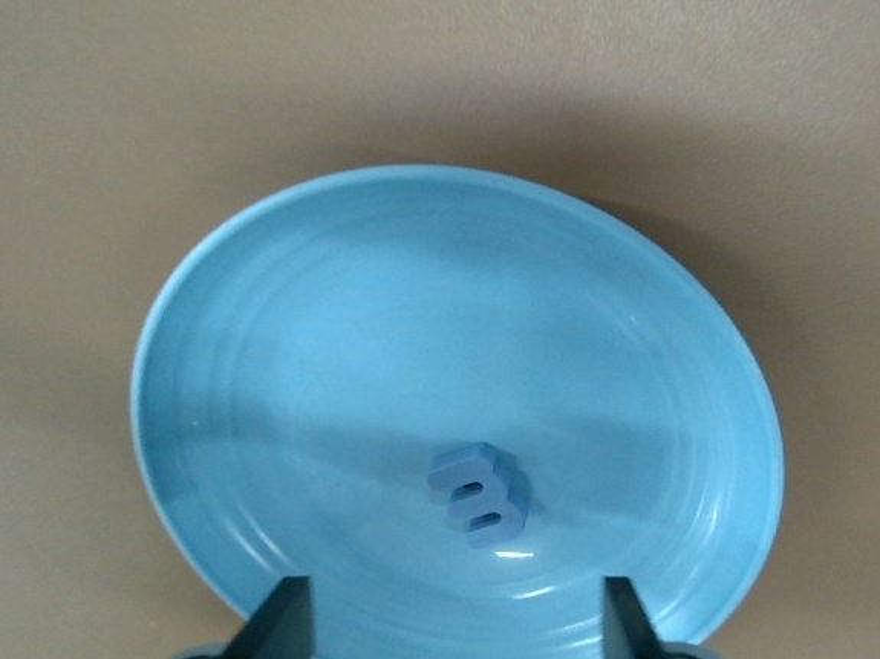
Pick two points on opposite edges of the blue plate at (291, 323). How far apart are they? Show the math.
Physical size ≈ 19.0 cm
Edge pixels: (143, 332), (771, 541)
Size in pixels = √((771 - 143)² + (541 - 332)²) = 662 px
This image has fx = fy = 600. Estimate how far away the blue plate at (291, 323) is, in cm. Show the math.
Distance = focal length × physical size / size in pixels = 600 × 19.0 / 662 = 17.2 cm
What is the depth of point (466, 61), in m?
0.150
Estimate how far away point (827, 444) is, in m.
0.186
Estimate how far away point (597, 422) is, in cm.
18.6
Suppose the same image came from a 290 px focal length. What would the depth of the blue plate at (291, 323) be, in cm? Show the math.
Distance = focal length × physical size / size in pixels = 290 × 19.0 / 662 = 8.3 cm
